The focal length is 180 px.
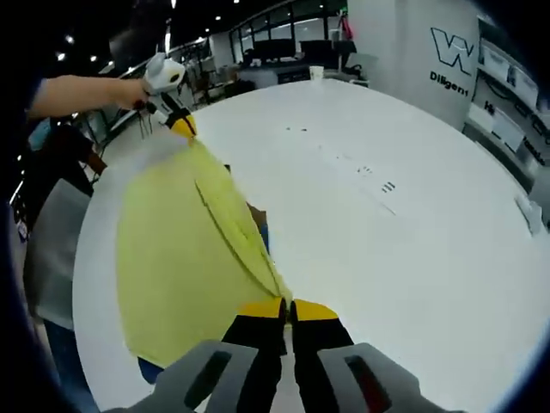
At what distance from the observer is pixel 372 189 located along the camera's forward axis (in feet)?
0.72

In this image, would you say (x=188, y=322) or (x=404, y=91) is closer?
(x=188, y=322)

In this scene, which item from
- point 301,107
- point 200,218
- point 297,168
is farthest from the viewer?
point 301,107

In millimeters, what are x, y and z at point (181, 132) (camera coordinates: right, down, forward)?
(-199, -158, 285)

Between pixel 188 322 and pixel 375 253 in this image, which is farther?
pixel 375 253

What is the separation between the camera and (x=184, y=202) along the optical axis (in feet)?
0.75

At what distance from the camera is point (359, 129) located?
13.18 inches

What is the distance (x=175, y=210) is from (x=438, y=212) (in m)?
0.37

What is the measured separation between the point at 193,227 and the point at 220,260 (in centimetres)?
6.1

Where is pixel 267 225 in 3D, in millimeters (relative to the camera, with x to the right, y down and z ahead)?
(-19, 12, 199)

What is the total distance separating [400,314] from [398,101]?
0.77m

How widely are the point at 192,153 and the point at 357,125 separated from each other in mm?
361

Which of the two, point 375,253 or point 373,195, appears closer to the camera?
point 375,253

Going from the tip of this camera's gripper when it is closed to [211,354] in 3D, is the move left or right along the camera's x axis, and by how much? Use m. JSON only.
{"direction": "left", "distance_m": 0.039}

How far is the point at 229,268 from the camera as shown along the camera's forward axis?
0.533 ft

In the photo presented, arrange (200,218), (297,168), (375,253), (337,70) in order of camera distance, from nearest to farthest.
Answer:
(375,253) → (200,218) → (297,168) → (337,70)

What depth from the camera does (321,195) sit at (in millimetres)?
221

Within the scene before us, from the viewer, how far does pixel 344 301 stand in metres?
0.14

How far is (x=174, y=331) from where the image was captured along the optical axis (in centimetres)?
12.0

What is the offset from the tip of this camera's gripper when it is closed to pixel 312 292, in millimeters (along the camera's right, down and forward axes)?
(13, 14, 22)

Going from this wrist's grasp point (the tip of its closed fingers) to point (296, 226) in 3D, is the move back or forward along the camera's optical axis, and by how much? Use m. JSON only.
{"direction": "forward", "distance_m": 0.068}

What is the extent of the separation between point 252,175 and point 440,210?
282 millimetres

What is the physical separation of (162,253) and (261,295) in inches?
5.12

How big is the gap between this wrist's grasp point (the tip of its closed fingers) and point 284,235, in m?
0.07

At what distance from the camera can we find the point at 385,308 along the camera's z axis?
0.13 metres

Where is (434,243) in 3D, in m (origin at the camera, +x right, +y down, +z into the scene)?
(0.178, 0.034, 0.160)

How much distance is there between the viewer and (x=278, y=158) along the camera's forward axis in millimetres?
280
